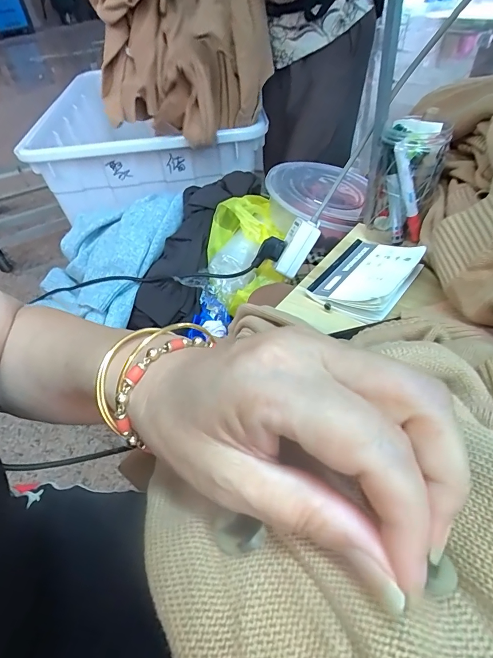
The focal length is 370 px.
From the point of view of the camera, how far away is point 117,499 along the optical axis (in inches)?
11.52

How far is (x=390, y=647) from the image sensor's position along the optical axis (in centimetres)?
10.8

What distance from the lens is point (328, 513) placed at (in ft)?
0.376

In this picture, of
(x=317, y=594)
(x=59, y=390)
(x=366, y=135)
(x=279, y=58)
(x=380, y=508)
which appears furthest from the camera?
(x=279, y=58)

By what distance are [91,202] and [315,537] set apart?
126.4cm

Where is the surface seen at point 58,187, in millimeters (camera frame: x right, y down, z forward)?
(-581, -436, 1150)

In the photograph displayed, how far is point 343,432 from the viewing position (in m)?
0.104

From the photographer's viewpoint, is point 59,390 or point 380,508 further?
point 59,390

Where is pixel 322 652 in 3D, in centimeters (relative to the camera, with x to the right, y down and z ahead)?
(2.4, 10.3, 11.8)

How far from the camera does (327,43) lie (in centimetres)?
96.2

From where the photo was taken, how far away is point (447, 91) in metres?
0.538

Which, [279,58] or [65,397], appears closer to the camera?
[65,397]

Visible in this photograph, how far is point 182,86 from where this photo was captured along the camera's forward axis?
2.991 feet

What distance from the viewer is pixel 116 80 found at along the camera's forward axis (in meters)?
0.959

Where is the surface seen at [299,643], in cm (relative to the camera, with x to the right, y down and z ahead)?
(1.7, 10.2, 12.1)

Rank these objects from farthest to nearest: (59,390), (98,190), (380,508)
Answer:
(98,190) → (59,390) → (380,508)

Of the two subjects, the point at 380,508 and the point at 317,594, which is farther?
the point at 317,594

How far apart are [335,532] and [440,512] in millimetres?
31

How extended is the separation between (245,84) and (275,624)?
1106 mm

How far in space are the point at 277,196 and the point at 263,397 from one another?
59.6 cm

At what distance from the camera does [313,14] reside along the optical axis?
0.901 m

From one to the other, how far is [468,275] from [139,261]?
1.732 ft

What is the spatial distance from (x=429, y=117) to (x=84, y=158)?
3.193ft
